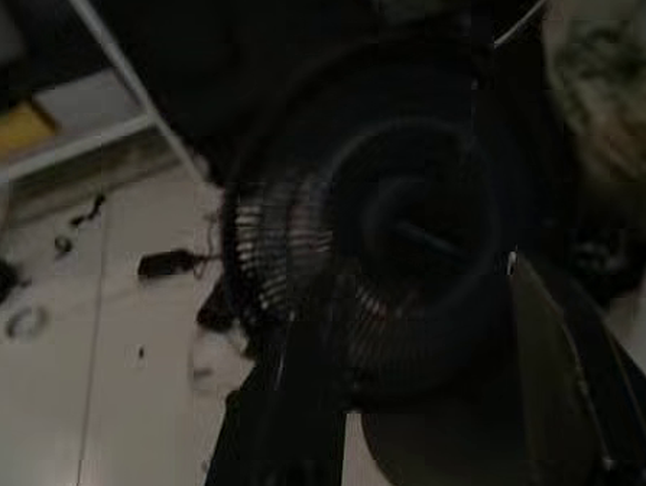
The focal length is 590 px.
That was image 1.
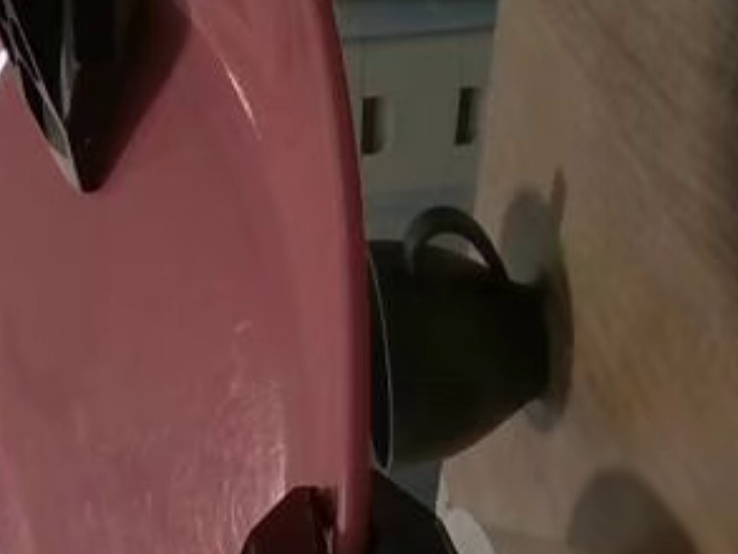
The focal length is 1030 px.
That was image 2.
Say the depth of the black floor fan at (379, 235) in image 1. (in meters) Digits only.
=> 0.540
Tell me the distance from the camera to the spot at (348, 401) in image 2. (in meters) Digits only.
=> 0.089
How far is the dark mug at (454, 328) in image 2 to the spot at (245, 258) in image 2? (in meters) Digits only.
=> 0.246
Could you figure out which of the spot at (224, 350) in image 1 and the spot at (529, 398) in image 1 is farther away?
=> spot at (224, 350) in image 1
